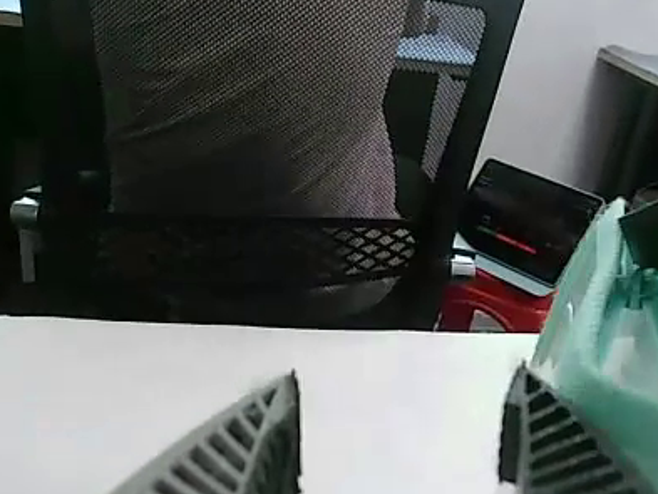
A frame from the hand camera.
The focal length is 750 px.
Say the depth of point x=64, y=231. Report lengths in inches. Roughly 29.3 inches from the viewpoint.
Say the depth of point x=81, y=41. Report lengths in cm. The depth is 65.2 centimeters.
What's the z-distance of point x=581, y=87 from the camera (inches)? Maybe 88.6 inches.
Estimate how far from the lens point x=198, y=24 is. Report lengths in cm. Looks like 64.3 centimeters.
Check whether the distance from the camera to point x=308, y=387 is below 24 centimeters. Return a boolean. False
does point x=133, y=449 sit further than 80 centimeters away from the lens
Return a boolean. False
